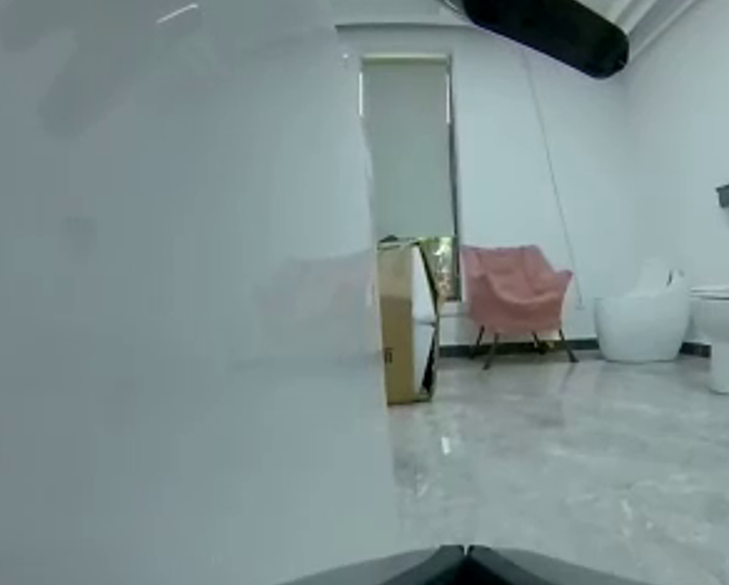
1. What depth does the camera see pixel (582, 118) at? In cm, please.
273.1 cm
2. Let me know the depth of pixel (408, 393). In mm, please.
1463 mm
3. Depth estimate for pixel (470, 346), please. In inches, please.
108.0 in
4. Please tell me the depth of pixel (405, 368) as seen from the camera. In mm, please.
1444 mm
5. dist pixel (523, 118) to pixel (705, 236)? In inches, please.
66.3 in
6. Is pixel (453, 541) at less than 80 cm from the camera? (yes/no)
yes
